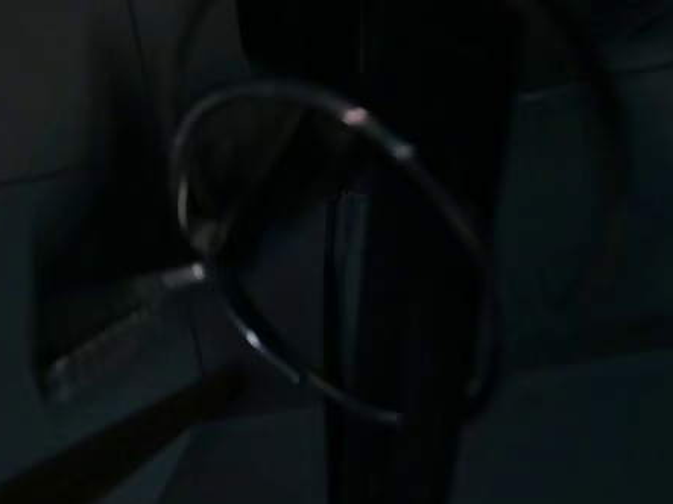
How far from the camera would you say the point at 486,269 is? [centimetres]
11.4 cm

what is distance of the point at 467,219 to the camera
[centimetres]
10.0 cm

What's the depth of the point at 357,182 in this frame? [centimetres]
10.7 cm

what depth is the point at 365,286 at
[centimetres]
10.3 cm

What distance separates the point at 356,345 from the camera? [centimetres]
10.9 cm

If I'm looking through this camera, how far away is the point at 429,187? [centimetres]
9.9 cm

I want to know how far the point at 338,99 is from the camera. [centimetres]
9.0 cm

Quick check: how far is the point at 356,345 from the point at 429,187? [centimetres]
3.1 cm

